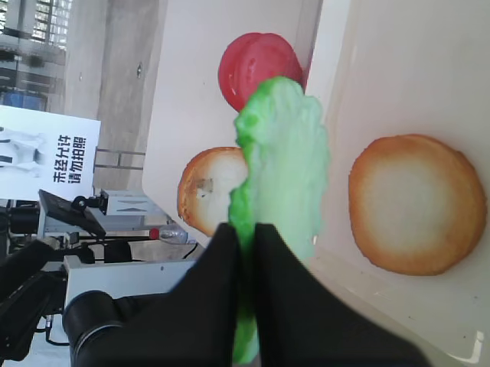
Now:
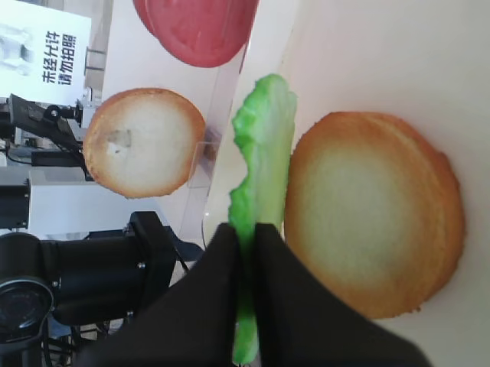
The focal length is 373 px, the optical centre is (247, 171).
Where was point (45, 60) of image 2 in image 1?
[56, 162]
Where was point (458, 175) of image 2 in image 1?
[472, 162]
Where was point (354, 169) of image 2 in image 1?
[401, 172]
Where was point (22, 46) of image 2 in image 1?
[36, 150]
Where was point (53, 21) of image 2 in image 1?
[66, 125]
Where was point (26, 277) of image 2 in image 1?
[111, 322]
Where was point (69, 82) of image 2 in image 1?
[78, 181]
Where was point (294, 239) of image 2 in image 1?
[362, 235]
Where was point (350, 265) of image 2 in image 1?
[410, 238]
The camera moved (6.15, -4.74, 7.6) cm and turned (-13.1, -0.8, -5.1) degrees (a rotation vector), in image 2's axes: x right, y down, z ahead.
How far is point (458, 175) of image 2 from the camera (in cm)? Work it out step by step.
Same point in image 1: (472, 162)
Lens distortion: small
With the camera's turn undone = (472, 162) rotated by (13.1, 0.8, 5.1) degrees = (489, 96)
Disparity in y = 96 - 175 = -79 px
Pixels from centre = 96 - 171 = -75 px
Depth = (focal length * move down - pixels from centre * move ahead) / disparity = (373 * (-4.74) - (-75) * 7.6) / (-79) = (-1768.02 - (-570)) / (-79) = -1198.02 / (-79) = 15.2 cm
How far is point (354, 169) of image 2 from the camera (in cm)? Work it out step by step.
Same point in image 1: (401, 172)
Lens distortion: small
With the camera's turn undone = (401, 172) rotated by (13.1, 0.8, 5.1) degrees = (414, 100)
Disparity in y = 100 - 169 = -69 px
Pixels from centre = 100 - 171 = -71 px
Depth = (focal length * move down - pixels from centre * move ahead) / disparity = (373 * (-4.74) - (-71) * 7.6) / (-69) = (-1768.02 - (-539.6)) / (-69) = -1228.42 / (-69) = 17.8 cm
